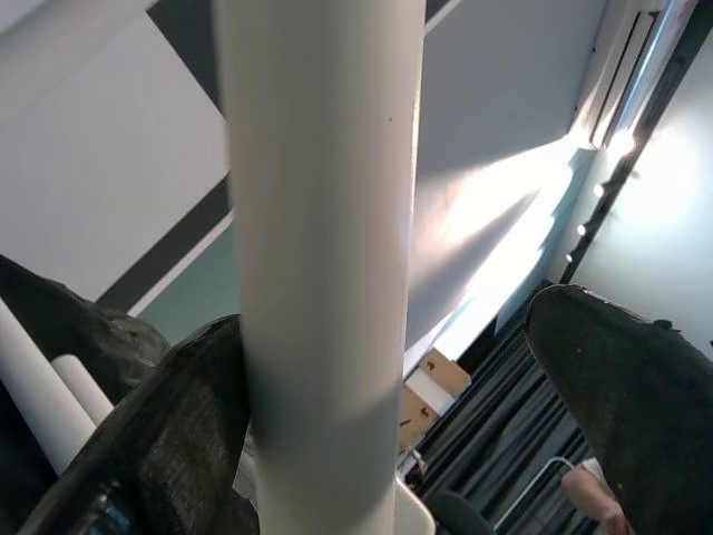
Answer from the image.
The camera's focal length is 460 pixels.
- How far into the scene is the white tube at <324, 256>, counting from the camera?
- 7.4 centimetres
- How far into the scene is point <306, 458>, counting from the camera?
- 8.5 centimetres
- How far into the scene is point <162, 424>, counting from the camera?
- 6.1 centimetres
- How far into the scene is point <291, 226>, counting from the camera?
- 7.3 centimetres
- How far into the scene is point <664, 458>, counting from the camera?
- 6.2 centimetres
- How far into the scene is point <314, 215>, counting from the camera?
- 7.1 centimetres
